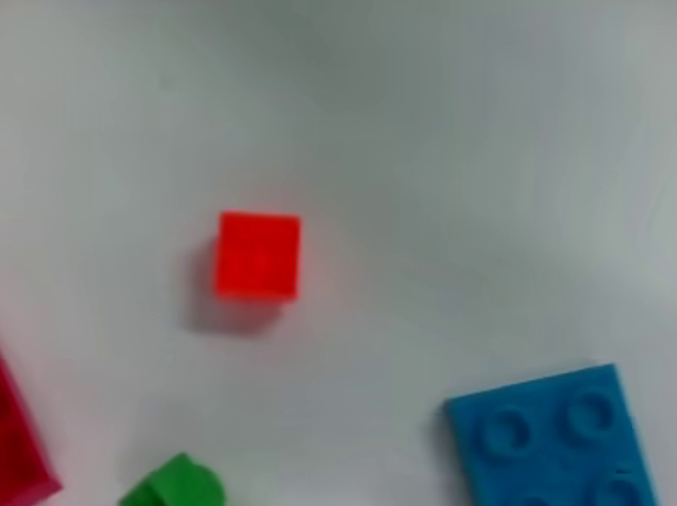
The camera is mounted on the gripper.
Pixel <31, 148> — depth (inches)? Tell me briefly.
Answer:
About 8.7 inches from the camera.
what is distance of pixel <146, 151> to the camera
I need it in inches. Answer in a sentence.
Answer:
The depth is 8.7 inches.
What's the camera's distance to pixel <618, 110> (inches)? Answer in a sentence.
Answer:
It's 9.0 inches away.
Camera-to-pixel <573, 110> range (inches)? Tell me briefly.
Answer:
Around 9.0 inches.
Tell me the distance from the viewpoint to pixel <85, 81>. I need it in inches. Tell me briefly.
Answer:
8.8 inches from the camera.
